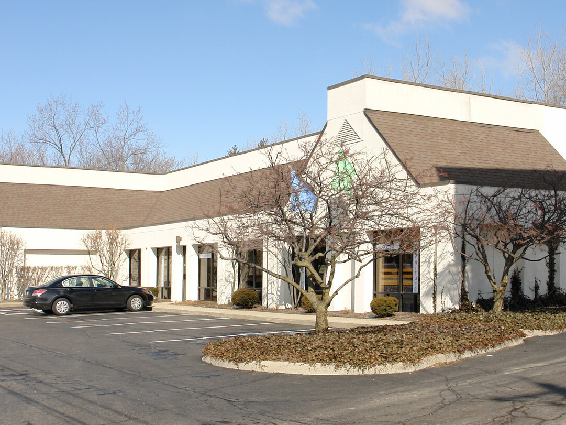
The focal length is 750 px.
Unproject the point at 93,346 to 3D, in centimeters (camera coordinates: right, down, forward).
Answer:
(-421, 296, 1700)

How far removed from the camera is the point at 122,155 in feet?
214

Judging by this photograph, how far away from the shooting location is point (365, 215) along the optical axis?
48.3 ft

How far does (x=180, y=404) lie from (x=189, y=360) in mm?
4231

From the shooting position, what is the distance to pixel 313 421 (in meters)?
8.90

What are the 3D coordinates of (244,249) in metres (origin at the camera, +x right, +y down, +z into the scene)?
(-0.81, 0.76, 15.84)

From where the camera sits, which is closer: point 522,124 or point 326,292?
point 326,292

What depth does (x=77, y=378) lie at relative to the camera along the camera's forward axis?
1240 centimetres

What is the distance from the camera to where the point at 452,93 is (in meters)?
26.8

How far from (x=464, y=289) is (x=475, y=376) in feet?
32.9

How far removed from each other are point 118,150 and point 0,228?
26.2m

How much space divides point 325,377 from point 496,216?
1066cm

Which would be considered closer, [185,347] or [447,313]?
[185,347]

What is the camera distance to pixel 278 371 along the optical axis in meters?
12.6

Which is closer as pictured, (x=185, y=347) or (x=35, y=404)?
(x=35, y=404)

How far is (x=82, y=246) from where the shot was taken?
41.8m

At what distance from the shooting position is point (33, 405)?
1016 cm

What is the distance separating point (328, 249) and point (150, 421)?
6.64m

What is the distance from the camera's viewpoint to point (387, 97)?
987 inches

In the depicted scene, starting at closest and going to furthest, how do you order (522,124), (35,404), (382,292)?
1. (35,404)
2. (382,292)
3. (522,124)

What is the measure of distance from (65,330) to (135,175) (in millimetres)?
26715

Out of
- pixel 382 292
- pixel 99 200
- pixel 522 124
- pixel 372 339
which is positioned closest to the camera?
pixel 372 339

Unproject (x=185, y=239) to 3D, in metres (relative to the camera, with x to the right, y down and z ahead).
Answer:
(-4.37, 1.18, 33.90)
